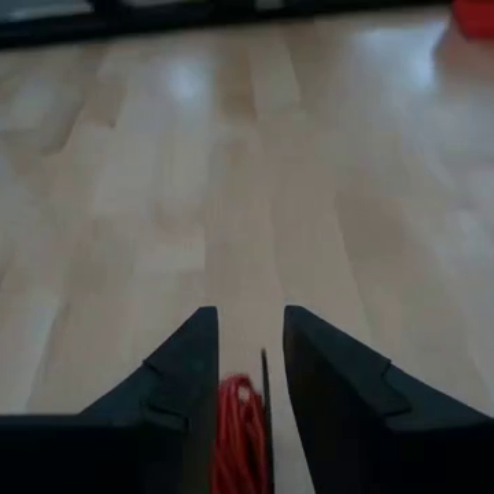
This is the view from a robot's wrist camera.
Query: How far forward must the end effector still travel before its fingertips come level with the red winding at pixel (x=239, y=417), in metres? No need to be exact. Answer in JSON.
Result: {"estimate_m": 0.06}
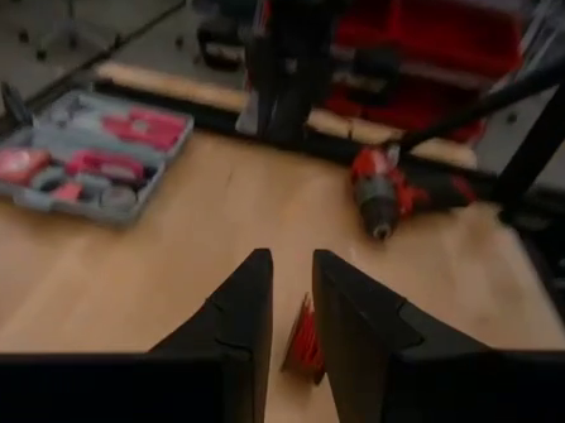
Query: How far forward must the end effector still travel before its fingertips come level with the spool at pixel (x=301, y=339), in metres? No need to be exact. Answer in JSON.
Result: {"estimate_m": 0.20}
